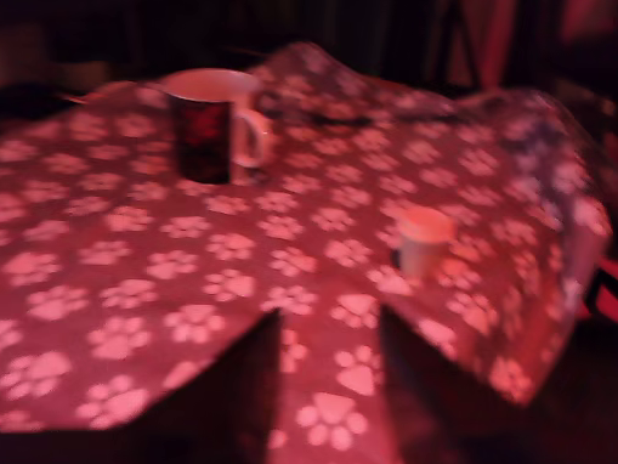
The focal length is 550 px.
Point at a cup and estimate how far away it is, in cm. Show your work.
Location: (427, 230)
Endpoints: (426, 207), (426, 276)
Span in the image = 276 - 207 = 69 px
Real span ≈ 4.6 cm
Depth = focal length × real span / span in the image = 550 × 4.6 / 69 = 36.7 cm
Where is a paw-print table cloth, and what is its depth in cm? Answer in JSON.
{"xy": [88, 276], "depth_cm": 35.8}
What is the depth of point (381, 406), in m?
0.28
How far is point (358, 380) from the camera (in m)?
0.29
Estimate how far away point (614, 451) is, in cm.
5.3
